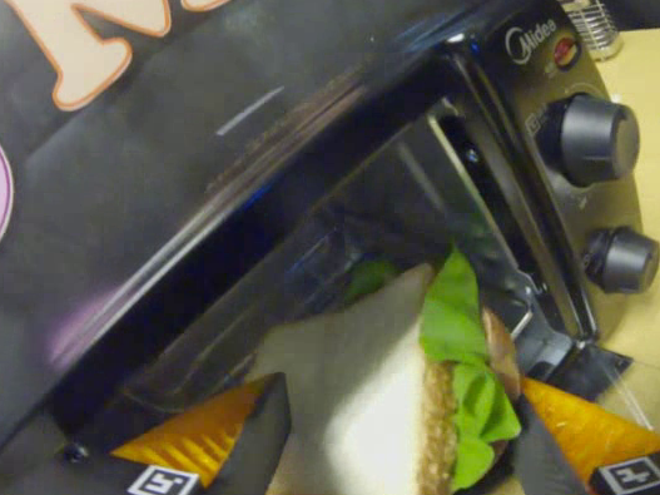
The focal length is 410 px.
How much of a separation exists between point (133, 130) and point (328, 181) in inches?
19.59

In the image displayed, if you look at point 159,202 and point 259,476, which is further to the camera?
point 159,202

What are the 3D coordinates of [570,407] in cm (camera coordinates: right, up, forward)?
(7.1, -5.9, 10.1)

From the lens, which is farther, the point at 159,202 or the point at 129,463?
the point at 159,202

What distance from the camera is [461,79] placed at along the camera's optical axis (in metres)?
0.093

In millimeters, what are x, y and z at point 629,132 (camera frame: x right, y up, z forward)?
(96, 42, 102)

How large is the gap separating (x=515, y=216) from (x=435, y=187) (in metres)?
0.032

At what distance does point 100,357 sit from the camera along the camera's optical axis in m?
0.079

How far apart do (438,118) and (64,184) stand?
53.6 cm

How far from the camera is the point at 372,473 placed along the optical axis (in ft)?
0.337

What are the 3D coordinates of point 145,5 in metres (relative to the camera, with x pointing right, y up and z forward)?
(-0.266, 0.357, 0.416)

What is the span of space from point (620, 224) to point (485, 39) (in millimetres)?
114

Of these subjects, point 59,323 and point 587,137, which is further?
point 59,323

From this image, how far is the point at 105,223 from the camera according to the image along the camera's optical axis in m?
0.507

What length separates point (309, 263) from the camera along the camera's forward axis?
0.316m

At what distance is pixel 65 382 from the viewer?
0.076 meters

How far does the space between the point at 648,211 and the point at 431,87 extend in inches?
9.38

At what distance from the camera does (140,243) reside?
53.6 centimetres

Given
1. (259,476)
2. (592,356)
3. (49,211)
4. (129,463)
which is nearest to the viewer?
(129,463)

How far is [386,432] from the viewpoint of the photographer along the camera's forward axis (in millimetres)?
106

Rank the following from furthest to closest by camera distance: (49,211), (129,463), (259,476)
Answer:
(49,211) → (259,476) → (129,463)

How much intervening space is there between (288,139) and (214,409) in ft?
0.324

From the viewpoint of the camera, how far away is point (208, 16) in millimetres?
460
